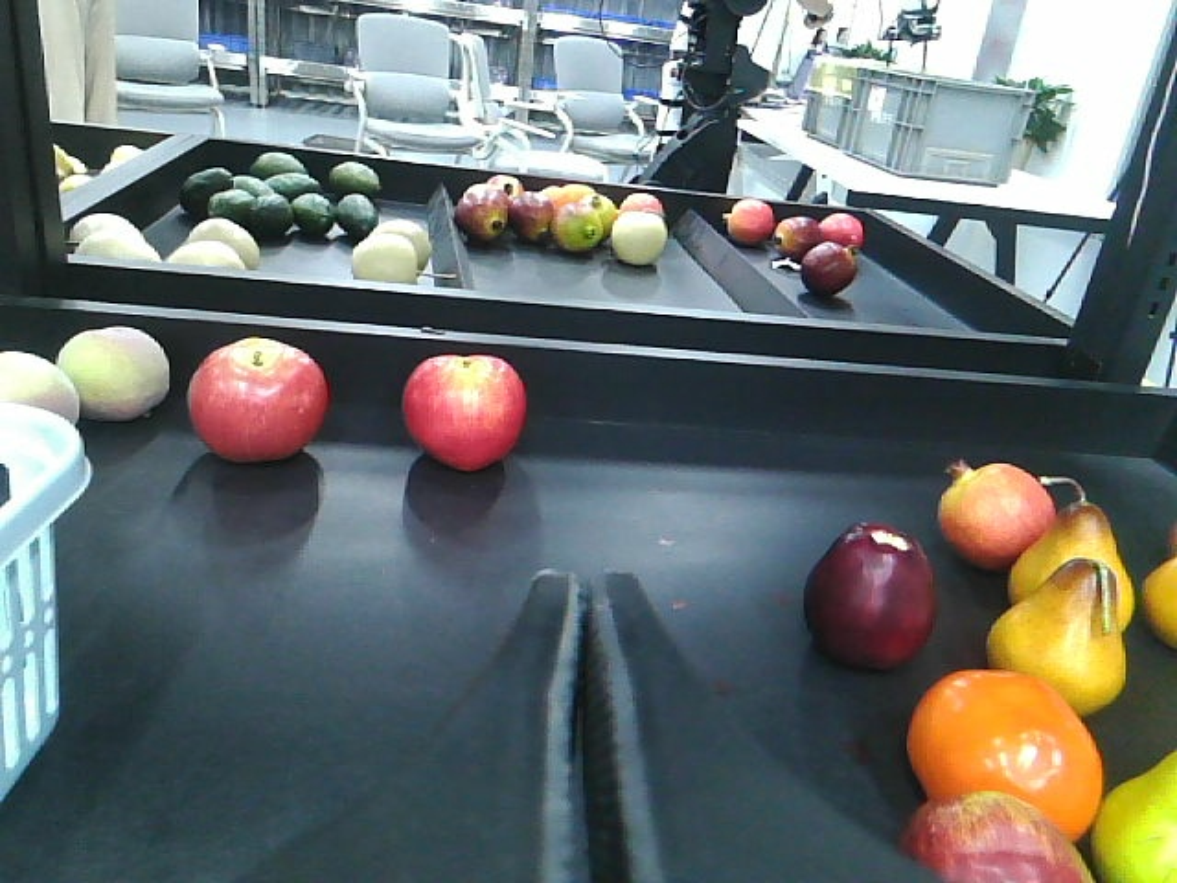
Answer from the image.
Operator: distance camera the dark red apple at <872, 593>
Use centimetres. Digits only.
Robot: 53.4
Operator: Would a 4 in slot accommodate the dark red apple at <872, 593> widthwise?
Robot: Yes
